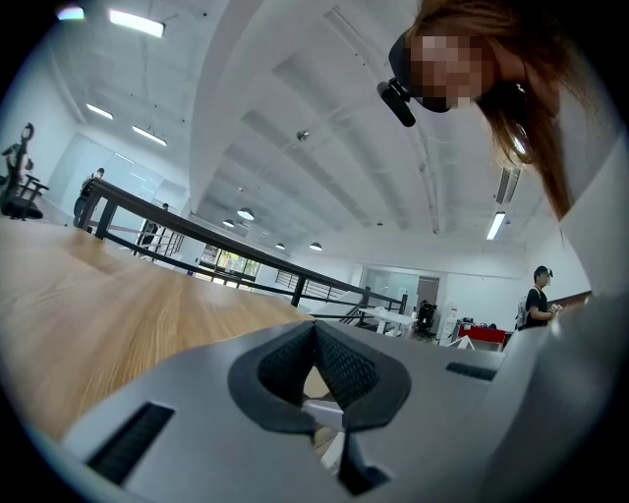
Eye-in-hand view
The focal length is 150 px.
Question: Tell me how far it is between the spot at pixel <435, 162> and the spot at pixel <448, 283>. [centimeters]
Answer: ~408.9 centimeters

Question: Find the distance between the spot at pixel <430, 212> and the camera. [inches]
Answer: I'd estimate 130.9 inches.

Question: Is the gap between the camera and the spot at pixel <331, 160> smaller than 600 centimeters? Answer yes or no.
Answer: Yes.

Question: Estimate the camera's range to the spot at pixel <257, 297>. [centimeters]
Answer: It's roughly 74.7 centimeters from the lens.

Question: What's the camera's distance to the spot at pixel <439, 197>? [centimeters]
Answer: Somewhere near 281.4 centimeters.

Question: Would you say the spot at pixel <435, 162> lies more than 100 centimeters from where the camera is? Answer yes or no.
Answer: Yes.

